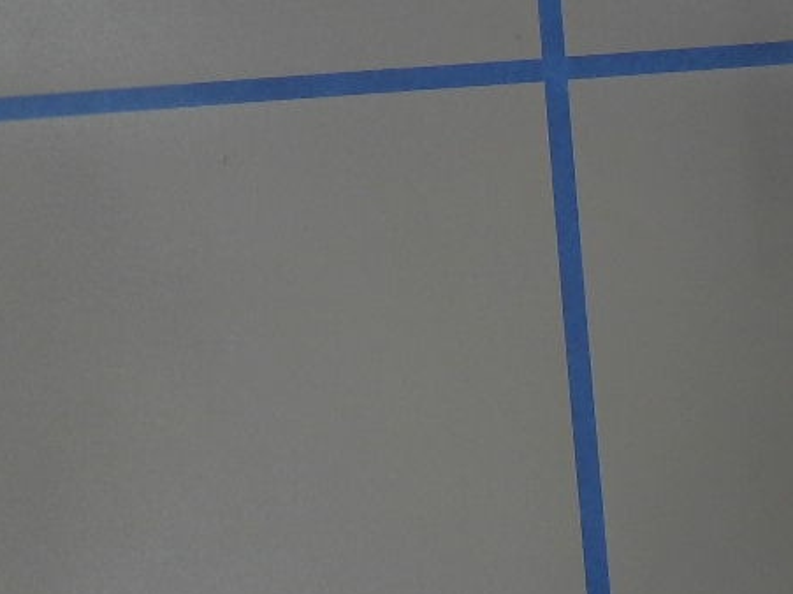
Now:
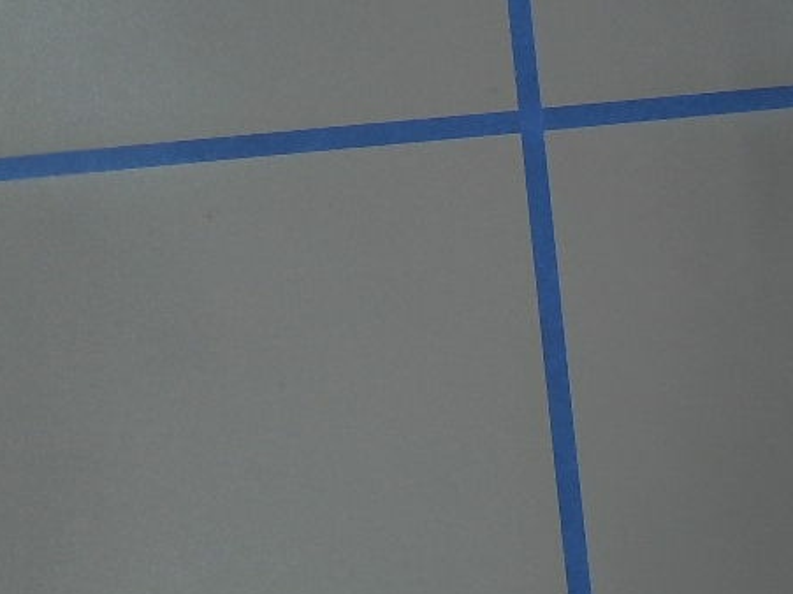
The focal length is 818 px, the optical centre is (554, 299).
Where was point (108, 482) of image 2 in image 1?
[118, 428]
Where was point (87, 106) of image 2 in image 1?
[102, 45]
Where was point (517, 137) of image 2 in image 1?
[541, 87]
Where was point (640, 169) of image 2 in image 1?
[665, 122]
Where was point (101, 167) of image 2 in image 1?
[116, 108]
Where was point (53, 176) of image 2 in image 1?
[67, 116]
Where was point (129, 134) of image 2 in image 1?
[145, 74]
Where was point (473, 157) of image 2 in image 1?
[496, 105]
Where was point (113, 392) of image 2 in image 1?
[125, 337]
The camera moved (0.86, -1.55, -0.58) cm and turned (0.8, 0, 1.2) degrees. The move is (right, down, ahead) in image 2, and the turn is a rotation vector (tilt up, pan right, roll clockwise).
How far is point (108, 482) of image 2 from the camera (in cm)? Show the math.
In image 1: (118, 428)
Lens distortion: small
With the camera's turn undone = (118, 428) rotated by (-0.8, 0, -1.2) degrees = (120, 449)
Parallax in y = 449 - 482 = -33 px
Pixels from centre = 449 - 299 = 150 px
Depth = (focal length × move down - pixels from centre × move ahead) / parallax = (818 × (-1.55) - 150 × (-0.58)) / (-33) = (-1267.9 - (-87)) / (-33) = -1180.9 / (-33) = 35.8 cm
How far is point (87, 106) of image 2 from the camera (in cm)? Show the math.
In image 1: (102, 45)
Lens distortion: small
With the camera's turn undone = (102, 45) rotated by (-0.8, 0, -1.2) degrees = (99, 67)
Parallax in y = 67 - 106 = -39 px
Pixels from centre = 67 - 299 = -232 px
Depth = (focal length × move down - pixels from centre × move ahead) / parallax = (818 × (-1.55) - (-232) × (-0.58)) / (-39) = (-1267.9 - 134.56) / (-39) = -1402.46 / (-39) = 36.0 cm
